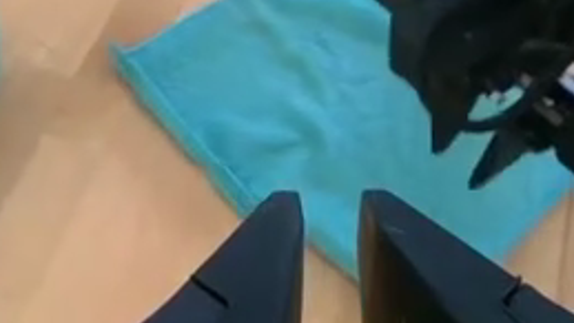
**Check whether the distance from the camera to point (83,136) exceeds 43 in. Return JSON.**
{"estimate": false}

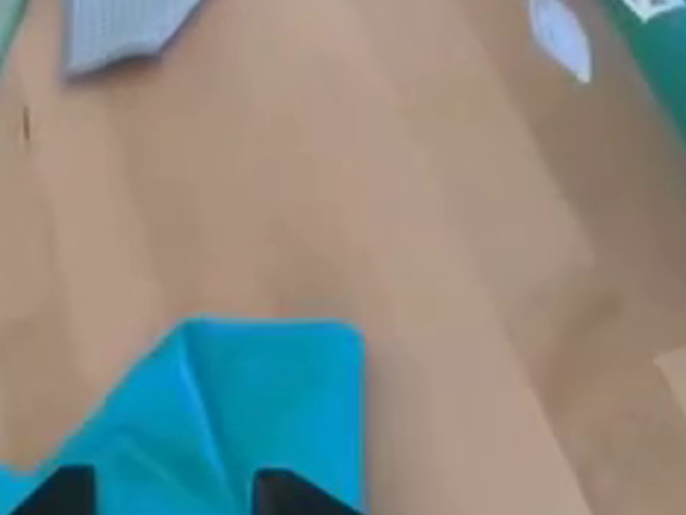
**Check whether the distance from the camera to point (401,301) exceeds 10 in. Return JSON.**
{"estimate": true}

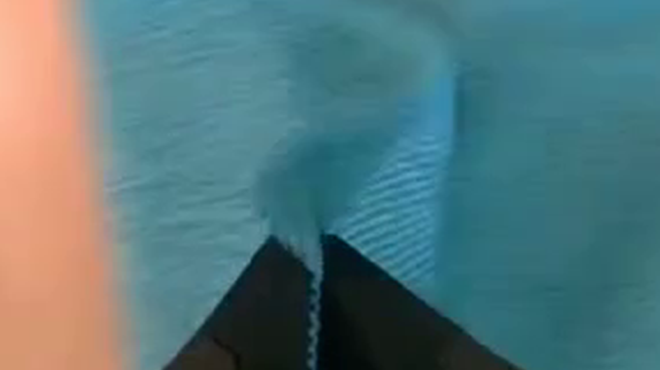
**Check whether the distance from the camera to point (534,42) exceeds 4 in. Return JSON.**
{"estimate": true}

